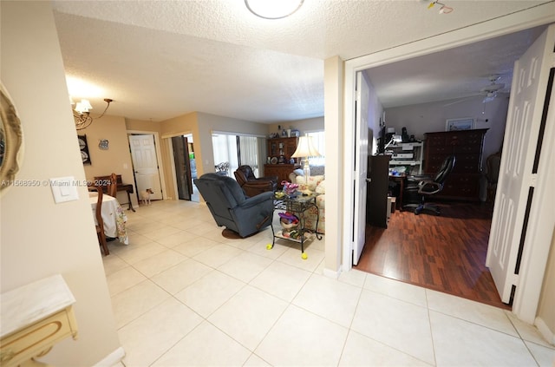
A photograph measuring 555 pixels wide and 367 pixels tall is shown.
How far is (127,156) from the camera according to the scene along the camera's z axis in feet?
15.6

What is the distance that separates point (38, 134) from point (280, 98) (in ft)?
10.9

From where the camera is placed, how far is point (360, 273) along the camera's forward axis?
2.01 meters

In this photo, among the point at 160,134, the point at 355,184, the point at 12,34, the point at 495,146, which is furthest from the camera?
the point at 160,134

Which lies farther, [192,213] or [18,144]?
[192,213]

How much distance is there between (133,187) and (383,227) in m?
5.74

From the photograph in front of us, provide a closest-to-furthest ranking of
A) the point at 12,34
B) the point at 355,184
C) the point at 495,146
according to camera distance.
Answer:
the point at 12,34 → the point at 355,184 → the point at 495,146

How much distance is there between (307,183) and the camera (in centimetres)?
278

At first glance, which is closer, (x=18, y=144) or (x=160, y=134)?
(x=18, y=144)

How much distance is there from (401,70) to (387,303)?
2834 millimetres

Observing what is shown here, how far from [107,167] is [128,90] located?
2.57 m

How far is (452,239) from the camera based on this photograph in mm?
2586

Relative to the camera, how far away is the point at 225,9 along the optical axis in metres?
1.13

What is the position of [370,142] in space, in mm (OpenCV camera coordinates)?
(1531, -669, 3127)

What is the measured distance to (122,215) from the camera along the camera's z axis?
9.08 feet

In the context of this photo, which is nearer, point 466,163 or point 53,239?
point 53,239

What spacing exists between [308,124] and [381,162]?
3777 millimetres

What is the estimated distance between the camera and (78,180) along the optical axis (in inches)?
42.1

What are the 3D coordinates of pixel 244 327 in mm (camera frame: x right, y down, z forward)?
(-246, 1091, 1443)

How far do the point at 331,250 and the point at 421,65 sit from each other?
2620 mm

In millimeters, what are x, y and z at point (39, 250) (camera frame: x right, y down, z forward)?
(-1214, 340, 971)

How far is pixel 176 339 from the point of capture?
53.8 inches

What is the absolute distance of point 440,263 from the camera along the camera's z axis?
2.10m
